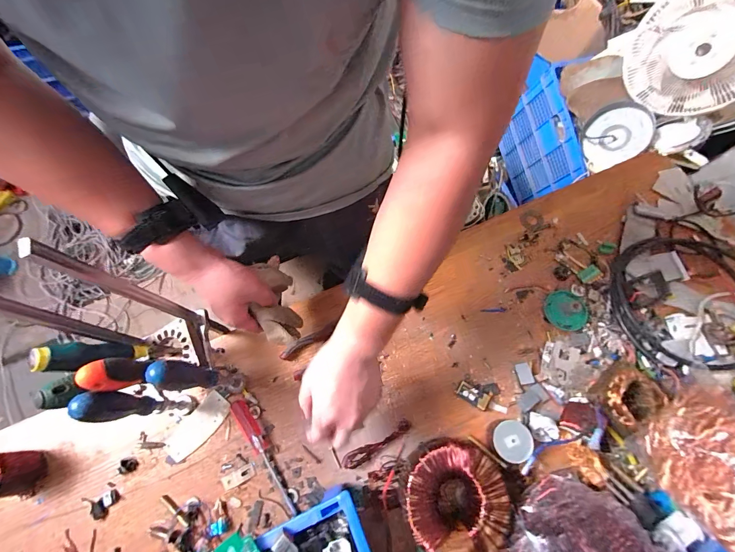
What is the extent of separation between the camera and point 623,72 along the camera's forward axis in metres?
0.97

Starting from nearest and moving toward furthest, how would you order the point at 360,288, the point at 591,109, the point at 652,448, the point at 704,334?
the point at 360,288 < the point at 652,448 < the point at 704,334 < the point at 591,109

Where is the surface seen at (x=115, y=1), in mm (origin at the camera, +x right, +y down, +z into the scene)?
(-129, -141, 162)

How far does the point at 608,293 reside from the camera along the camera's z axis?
0.54 m

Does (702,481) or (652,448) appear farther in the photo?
(652,448)

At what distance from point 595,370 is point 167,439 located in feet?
2.17

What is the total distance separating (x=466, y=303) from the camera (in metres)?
0.55

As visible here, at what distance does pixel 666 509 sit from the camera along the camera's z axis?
1.398ft

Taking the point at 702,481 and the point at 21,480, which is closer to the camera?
the point at 702,481

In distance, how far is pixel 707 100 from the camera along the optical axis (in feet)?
2.85

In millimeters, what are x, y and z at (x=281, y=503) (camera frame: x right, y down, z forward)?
(-118, 315, 439)

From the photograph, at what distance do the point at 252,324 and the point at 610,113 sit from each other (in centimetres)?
123.3

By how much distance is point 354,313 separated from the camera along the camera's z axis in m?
0.33

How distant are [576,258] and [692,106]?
77.5cm

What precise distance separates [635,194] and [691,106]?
57.7 centimetres

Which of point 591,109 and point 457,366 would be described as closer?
point 457,366

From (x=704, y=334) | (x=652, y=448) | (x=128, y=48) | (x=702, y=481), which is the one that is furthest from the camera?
(x=704, y=334)

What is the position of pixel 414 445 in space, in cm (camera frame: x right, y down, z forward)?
(6.8, 24.6, 46.1)

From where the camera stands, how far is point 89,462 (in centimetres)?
45.9

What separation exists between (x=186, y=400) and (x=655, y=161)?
3.235 feet

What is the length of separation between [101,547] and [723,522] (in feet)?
2.50

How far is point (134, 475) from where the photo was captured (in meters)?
0.45

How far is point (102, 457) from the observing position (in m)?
0.46
